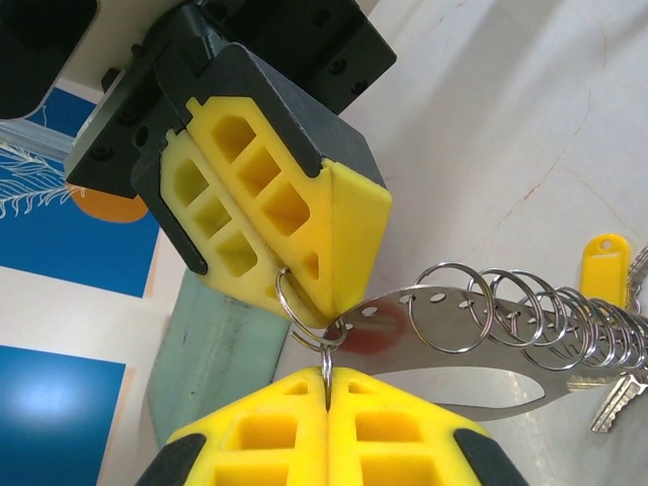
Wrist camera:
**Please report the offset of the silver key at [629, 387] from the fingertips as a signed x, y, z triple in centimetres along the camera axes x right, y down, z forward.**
(13.7, 3.1, 8.6)

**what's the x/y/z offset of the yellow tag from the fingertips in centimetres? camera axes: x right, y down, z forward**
(13.9, -2.9, 10.4)

